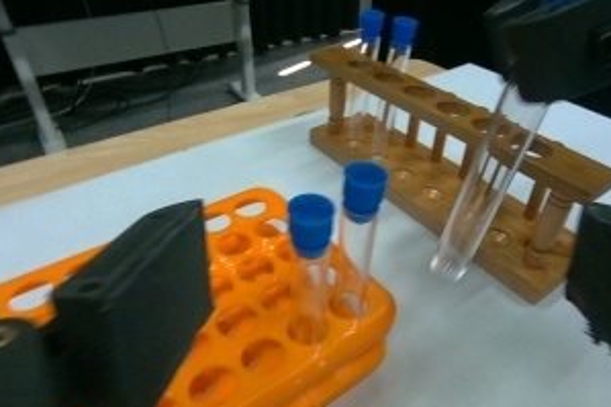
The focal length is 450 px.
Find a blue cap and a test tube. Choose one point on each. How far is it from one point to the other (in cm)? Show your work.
Blue cap: at (366, 176), depth: about 16.1 cm
Test tube: at (309, 205), depth: about 15.0 cm
Gap in the image plane: about 2.2 cm
Depth gap = 16.1 - 15.0 = 1.1 cm
Straight-line distance = sqrt(gap in the image plane^2 + depth gap^2) = sqrt(2.2^2 + 1.1^2) = 2.5 cm
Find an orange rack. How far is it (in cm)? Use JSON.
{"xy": [256, 383], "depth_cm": 17.1}
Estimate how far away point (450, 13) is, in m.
1.269
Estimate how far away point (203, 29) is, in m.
1.666
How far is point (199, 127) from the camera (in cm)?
46.7
